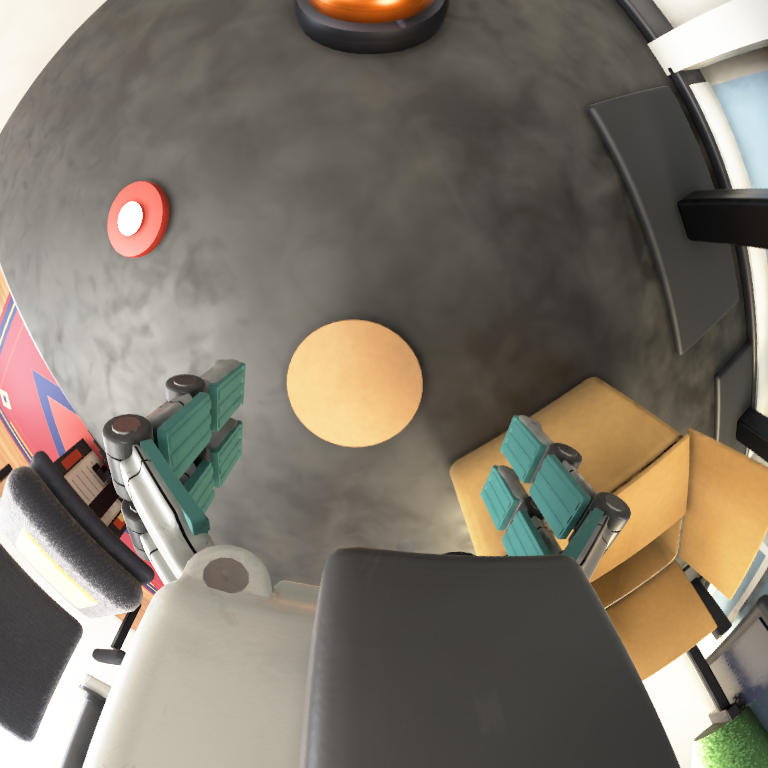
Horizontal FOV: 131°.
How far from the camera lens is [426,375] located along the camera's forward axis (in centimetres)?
22.1

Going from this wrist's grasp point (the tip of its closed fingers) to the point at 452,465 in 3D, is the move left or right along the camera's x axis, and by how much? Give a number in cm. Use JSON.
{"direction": "right", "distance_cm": 5.5}

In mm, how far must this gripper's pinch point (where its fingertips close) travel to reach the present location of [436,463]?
114

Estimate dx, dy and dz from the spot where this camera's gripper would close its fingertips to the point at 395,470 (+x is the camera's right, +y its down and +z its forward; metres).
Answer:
(0.013, 0.041, 0.100)

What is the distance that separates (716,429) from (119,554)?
52.69 inches

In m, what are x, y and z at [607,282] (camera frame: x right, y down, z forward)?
(0.164, -0.074, 0.200)

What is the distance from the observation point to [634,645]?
0.155 metres

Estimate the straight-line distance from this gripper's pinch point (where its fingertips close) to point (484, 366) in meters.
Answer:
0.109

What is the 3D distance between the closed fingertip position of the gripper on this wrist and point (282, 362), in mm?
99

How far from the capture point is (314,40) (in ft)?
0.435

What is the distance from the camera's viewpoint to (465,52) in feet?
0.458

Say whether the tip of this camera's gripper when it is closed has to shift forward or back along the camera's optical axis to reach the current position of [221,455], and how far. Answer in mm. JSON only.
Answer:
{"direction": "back", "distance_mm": 29}

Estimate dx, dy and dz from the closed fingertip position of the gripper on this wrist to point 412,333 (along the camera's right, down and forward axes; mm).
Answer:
(22, -56, 63)

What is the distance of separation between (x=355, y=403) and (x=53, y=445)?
1836 mm

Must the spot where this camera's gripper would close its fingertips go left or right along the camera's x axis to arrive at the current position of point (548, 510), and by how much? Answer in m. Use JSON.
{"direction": "right", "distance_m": 0.063}

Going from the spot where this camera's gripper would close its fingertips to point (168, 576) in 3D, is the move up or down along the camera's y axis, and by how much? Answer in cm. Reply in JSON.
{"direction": "down", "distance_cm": 2.8}

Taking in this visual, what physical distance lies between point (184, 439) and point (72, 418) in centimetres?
159.6

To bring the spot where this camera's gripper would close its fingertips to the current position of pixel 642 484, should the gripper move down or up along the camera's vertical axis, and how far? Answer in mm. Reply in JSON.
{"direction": "down", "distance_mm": 29}

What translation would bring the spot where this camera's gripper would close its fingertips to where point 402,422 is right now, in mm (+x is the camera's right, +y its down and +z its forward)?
(17, 2, 80)

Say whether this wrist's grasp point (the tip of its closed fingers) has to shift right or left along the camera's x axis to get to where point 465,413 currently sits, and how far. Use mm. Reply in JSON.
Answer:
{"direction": "right", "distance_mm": 62}
